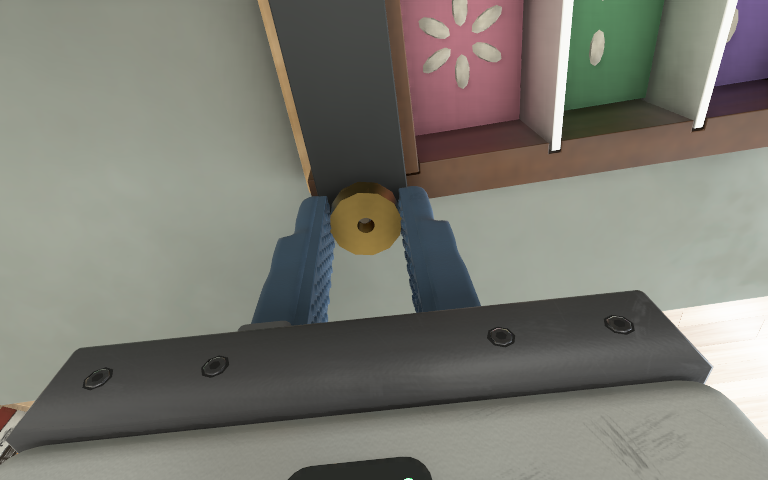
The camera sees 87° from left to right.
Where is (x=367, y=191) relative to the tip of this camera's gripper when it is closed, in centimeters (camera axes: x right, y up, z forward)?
(0.1, 0.7, -1.4)

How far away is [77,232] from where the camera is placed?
0.26 m

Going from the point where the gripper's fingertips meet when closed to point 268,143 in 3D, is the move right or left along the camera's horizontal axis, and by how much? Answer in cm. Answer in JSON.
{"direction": "left", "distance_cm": 6.0}

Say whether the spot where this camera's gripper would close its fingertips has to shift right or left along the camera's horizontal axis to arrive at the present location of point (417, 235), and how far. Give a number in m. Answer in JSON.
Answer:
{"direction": "right", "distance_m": 0.018}

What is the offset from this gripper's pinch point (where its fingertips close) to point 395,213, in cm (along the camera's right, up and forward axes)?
(1.2, -0.1, -1.0)

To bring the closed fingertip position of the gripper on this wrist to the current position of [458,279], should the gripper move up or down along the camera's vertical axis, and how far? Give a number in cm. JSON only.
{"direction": "down", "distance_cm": 2.1}

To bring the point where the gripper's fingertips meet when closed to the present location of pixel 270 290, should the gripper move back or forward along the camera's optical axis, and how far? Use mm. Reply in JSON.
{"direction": "back", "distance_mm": 55}

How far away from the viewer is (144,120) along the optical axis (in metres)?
0.23

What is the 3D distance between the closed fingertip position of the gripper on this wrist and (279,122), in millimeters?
101

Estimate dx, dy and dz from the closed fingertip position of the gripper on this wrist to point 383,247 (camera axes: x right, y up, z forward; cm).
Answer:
(0.7, -1.4, -0.2)

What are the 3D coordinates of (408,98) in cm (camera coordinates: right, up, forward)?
(1.0, 5.6, 16.1)

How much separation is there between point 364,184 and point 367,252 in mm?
27

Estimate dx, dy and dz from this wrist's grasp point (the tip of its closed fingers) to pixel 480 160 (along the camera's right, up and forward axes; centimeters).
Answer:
(5.0, 2.4, 1.4)

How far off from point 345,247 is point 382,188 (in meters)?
0.03

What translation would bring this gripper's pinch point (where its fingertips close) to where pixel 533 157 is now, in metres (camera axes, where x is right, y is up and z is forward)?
(0.073, 0.025, 0.014)

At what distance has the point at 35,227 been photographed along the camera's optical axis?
256mm

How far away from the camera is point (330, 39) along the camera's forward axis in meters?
0.14

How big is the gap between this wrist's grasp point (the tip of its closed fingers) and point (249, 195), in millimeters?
118

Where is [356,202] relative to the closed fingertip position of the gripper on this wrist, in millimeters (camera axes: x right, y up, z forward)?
(-3, 3, -14)

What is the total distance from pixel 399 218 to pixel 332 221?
0.084 ft
